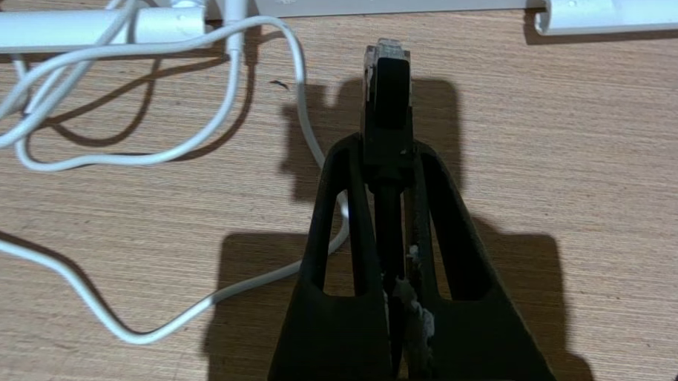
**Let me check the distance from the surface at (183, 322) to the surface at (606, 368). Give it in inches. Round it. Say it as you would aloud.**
five inches

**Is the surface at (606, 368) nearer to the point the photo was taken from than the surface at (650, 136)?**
yes

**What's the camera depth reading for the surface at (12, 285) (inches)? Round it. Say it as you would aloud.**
six inches

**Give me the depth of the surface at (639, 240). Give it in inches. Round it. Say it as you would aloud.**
six inches

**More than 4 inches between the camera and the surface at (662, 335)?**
yes

